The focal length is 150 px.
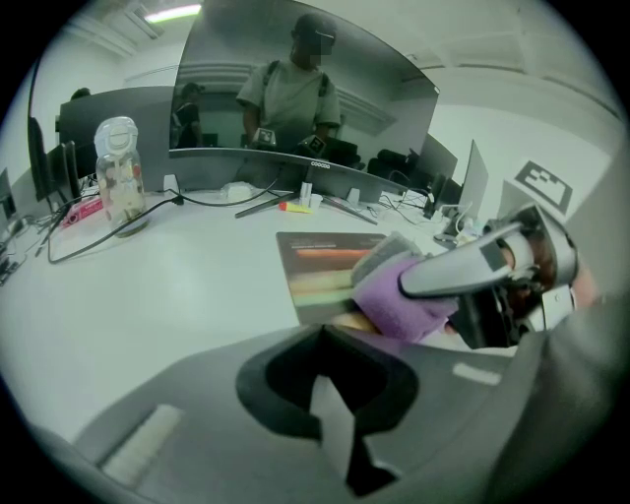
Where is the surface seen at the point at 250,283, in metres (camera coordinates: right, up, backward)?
(-0.068, -0.032, -0.142)

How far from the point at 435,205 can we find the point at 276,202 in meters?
0.828

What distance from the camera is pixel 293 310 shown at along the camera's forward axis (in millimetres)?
127

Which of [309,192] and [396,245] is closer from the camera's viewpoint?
[396,245]

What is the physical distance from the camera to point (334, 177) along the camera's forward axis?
1.415 ft

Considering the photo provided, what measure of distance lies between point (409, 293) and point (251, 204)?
338 mm

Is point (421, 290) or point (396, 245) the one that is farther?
point (396, 245)

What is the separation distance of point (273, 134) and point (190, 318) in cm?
31.4

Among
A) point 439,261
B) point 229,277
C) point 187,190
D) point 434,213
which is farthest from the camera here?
point 434,213

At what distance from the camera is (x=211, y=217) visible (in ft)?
0.778

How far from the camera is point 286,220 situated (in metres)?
0.279

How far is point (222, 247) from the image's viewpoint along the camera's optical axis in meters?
0.177

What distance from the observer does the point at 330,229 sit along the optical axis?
0.281 meters

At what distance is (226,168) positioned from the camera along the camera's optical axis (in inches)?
12.50

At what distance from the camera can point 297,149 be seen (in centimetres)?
26.7

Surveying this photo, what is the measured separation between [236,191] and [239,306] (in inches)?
10.94

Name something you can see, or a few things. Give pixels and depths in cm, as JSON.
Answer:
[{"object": "cloth", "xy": [388, 304], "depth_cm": 10.5}]

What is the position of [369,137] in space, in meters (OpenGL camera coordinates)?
(0.125, 0.273, -0.291)
